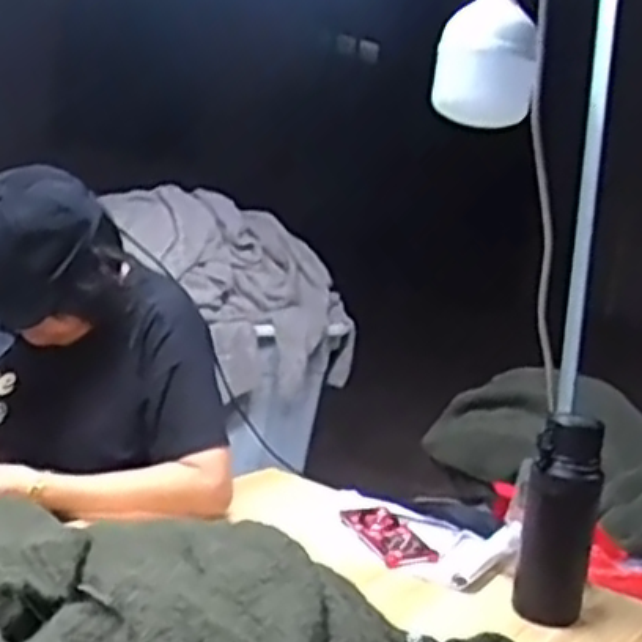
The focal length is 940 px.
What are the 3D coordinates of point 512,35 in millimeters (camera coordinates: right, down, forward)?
(220, -328, 1089)

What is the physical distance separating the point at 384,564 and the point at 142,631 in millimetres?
604

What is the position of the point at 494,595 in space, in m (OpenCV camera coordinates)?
(0.206, 0.325, 1.112)

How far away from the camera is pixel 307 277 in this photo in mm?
2420

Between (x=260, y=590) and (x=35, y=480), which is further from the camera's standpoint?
(x=35, y=480)

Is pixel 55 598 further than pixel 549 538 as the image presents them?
No

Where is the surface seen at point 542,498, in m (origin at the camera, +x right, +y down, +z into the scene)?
(0.255, 0.204, 1.084)

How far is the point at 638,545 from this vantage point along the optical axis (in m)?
1.36

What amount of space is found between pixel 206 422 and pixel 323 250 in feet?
3.57

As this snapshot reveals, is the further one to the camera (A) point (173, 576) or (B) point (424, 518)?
(B) point (424, 518)

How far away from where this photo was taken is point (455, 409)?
1745 millimetres

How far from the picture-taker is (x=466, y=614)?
3.631 feet

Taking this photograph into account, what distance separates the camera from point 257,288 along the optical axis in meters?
2.30

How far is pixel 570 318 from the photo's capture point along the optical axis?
120.6 centimetres

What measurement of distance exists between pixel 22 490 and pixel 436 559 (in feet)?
1.75

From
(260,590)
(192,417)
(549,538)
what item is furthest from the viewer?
(192,417)

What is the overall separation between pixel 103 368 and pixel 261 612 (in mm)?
692

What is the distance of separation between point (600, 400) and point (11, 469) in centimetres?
98.1

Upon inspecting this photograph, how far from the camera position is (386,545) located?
48.28 inches

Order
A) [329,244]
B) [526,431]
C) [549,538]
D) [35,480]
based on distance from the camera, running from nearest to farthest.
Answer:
1. [549,538]
2. [35,480]
3. [526,431]
4. [329,244]

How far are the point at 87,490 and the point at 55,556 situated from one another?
51.1 cm

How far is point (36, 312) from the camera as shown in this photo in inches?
46.08

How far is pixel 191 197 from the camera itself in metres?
2.41
